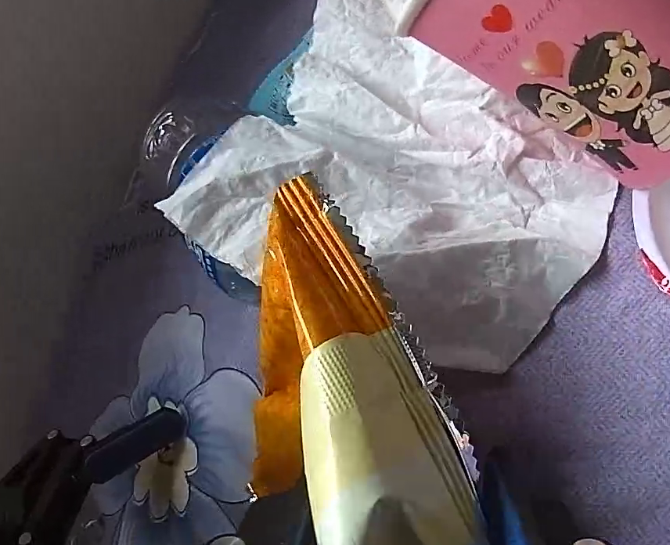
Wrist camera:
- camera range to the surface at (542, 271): 5.7 inches.
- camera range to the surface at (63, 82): 14.0 inches.
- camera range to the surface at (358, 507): 3.2 inches.
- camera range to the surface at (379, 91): 6.8 inches.
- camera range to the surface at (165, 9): 16.7 inches.
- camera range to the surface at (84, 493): 7.1 inches.
